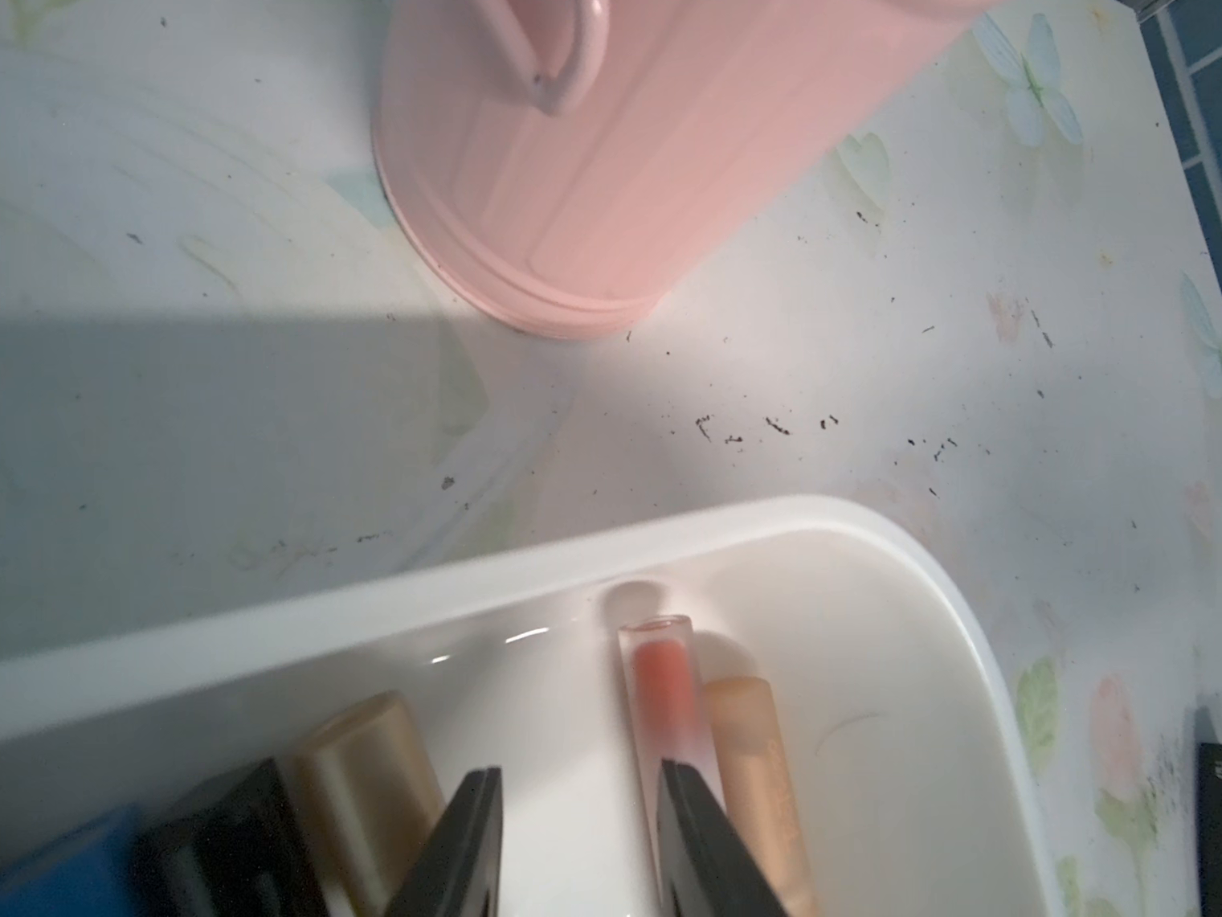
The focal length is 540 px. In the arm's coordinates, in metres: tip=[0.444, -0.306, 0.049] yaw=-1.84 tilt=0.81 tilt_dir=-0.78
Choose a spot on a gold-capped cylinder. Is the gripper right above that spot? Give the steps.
Gold-capped cylinder: at (369, 763)
Where the gripper would land: (516, 734)
Error right in the picture ≈ -0.033 m
Error up in the picture ≈ 0.001 m
Picture right, in the arm's axes = (cos(yaw), sin(yaw)) = (cos(-1.84), sin(-1.84)) = (-0.266, -0.964)
Picture up, in the arm's axes = (-sin(yaw), cos(yaw)) = (0.964, -0.266)
Move = error right · picture right + error up · picture up = -0.033 · (-0.266, -0.964) + 0.001 · (0.964, -0.266) = (0.010, 0.032) m
Goal = tip + move = (0.444, -0.306) + (0.010, 0.032) = (0.454, -0.274) m
Length of the move = √(0.010² + 0.032²) = 0.034 m
Lined up (within 0.02 m)? 0.034 ≥ 0.02, so no
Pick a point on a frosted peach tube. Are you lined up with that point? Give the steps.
Frosted peach tube: at (752, 755)
Where the gripper would land: (516, 734)
Error right in the picture ≈ 0.053 m
Error up in the picture ≈ -0.006 m
Picture right, in the arm's axes = (cos(yaw), sin(yaw)) = (cos(-1.84), sin(-1.84)) = (-0.266, -0.964)
Picture up, in the arm's axes = (-sin(yaw), cos(yaw)) = (0.964, -0.266)
Move = error right · picture right + error up · picture up = 0.053 · (-0.266, -0.964) + (-0.006) · (0.964, -0.266) = (-0.020, -0.049) m
Goal = tip + move = (0.444, -0.306) + (-0.020, -0.049) = (0.424, -0.355) m
Length of the move = √((-0.020)² + (-0.049)²) = 0.053 m
Lined up (within 0.02 m)? 0.053 ≥ 0.02, so no
